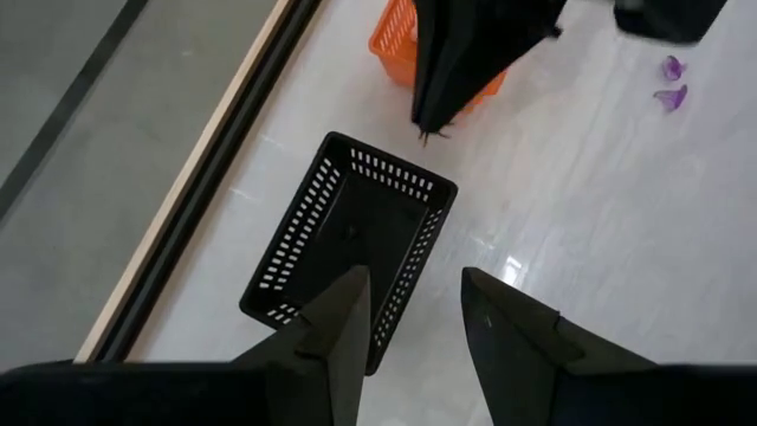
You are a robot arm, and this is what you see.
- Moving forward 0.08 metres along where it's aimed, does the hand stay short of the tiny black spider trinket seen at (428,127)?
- Yes.
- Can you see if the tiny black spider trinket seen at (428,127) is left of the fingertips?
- No.
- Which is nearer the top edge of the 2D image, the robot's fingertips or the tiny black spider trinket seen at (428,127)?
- The tiny black spider trinket seen at (428,127).
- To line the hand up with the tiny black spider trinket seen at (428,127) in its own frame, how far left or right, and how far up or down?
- 0.016 metres right, 0.030 metres up.
